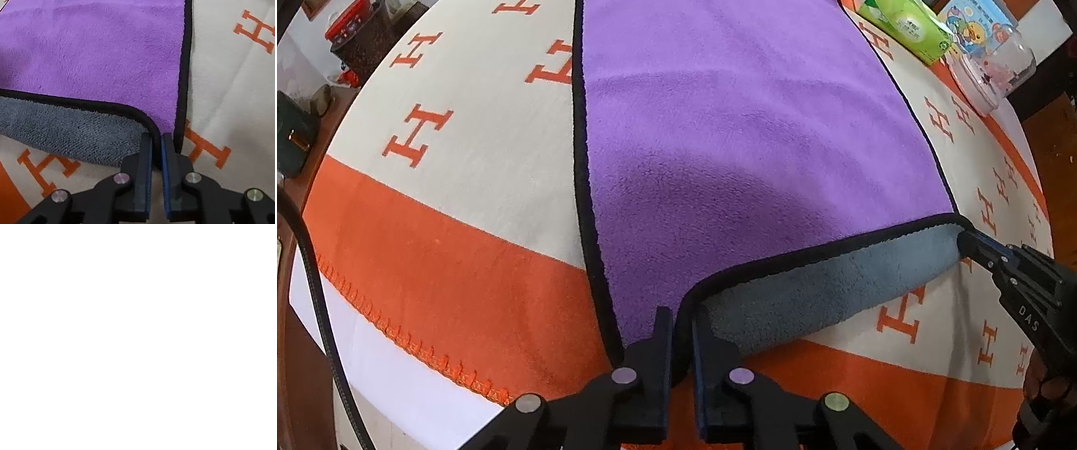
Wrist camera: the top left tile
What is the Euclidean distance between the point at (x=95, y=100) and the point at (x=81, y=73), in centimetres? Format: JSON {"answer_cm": 3.0}
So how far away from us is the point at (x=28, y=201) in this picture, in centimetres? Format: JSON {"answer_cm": 14.1}
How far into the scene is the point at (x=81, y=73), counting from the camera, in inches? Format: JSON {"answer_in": 6.7}
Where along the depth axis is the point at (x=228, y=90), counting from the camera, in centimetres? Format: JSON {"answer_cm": 15.2}
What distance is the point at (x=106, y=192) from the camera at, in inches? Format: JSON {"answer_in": 2.9}
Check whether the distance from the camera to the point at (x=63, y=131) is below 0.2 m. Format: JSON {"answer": true}
